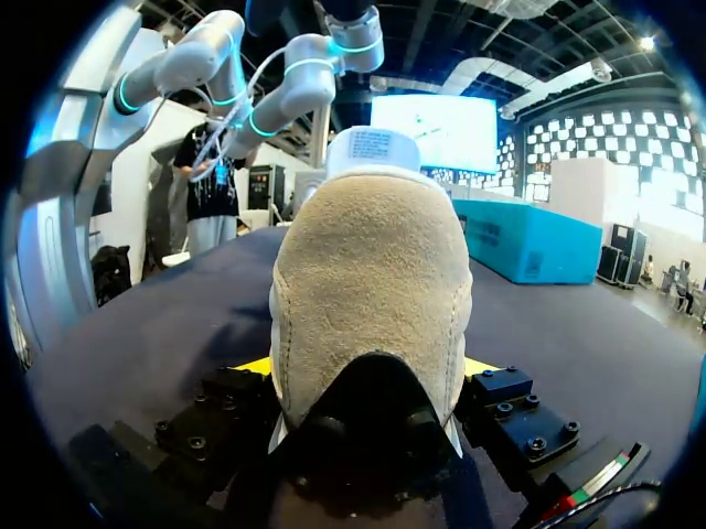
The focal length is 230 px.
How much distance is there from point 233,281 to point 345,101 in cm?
617.8

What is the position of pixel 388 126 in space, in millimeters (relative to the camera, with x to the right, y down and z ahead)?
(164, -1162, 1600)

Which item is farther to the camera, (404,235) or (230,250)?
(230,250)

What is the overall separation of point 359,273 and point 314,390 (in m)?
0.040

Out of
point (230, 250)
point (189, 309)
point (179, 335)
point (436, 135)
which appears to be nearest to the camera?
point (179, 335)

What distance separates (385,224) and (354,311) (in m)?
0.029

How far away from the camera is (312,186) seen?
2.932m

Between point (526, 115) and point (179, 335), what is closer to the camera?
point (179, 335)

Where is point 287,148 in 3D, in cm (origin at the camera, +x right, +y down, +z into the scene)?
(-221.3, -335.9, 544.7)

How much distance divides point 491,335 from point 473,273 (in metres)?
0.215

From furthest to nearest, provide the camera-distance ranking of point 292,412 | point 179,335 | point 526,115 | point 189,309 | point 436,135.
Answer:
1. point 526,115
2. point 436,135
3. point 189,309
4. point 179,335
5. point 292,412

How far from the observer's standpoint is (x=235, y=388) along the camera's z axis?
2.45 inches

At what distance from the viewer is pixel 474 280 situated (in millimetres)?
362

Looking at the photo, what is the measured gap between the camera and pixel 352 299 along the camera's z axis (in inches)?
2.74

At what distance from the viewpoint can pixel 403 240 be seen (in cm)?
7.3

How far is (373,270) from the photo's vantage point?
7.1cm

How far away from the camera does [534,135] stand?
424.0 centimetres

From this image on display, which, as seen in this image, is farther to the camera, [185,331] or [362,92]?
[362,92]

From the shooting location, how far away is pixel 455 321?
0.075 metres

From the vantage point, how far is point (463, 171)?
4.878 feet

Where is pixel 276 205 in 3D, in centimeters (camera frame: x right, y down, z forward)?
(-184.9, -131.7, 428.9)

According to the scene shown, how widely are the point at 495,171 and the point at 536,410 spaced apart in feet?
5.728

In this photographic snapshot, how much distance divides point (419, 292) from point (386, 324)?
1.5 centimetres
